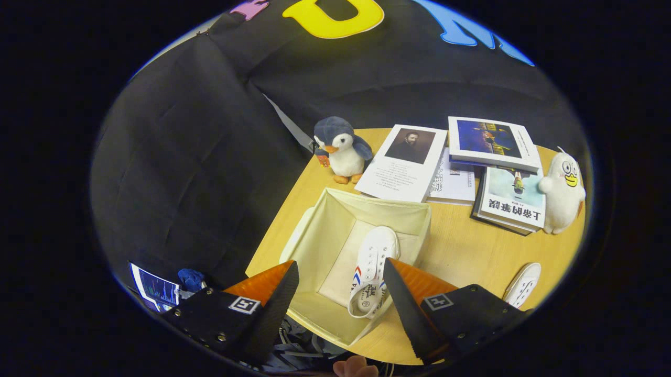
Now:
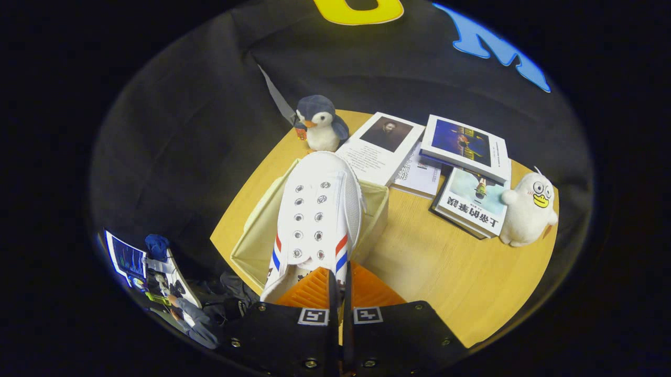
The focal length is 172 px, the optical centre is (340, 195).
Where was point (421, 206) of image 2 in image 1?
[462, 215]
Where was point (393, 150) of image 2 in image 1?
[422, 161]
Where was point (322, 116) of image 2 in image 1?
[341, 138]
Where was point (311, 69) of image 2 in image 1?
[317, 92]
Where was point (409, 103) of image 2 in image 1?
[424, 109]
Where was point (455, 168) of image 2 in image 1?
[488, 168]
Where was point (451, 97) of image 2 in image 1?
[460, 94]
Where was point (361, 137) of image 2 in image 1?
[386, 154]
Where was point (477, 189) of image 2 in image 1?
[514, 185]
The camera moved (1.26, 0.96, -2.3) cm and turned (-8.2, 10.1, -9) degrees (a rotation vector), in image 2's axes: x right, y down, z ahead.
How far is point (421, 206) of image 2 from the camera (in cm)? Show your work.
In image 1: (462, 215)
Lens distortion: too large to triangulate
Depth by eye ≈ 40.4 cm
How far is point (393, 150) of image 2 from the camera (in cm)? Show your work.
In image 1: (422, 161)
Lens distortion: too large to triangulate
Depth by eye ≈ 42.7 cm
